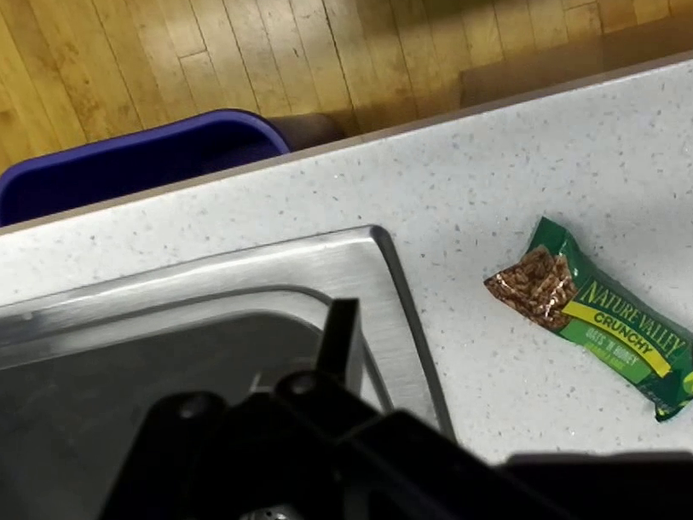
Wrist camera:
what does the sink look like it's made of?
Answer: it looks like it's made of stainless steel.
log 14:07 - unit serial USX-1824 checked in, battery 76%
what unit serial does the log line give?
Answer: the unit serial is USX-1824.
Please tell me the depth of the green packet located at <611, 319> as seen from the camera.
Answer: 31 centimetres.
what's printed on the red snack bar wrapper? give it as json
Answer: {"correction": "the snack bar wrapper is green, not red", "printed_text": "nature valley crunchy oats 'n honey"}
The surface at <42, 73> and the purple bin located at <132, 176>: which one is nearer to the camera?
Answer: The purple bin located at <132, 176>.
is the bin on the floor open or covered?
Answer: open at the top
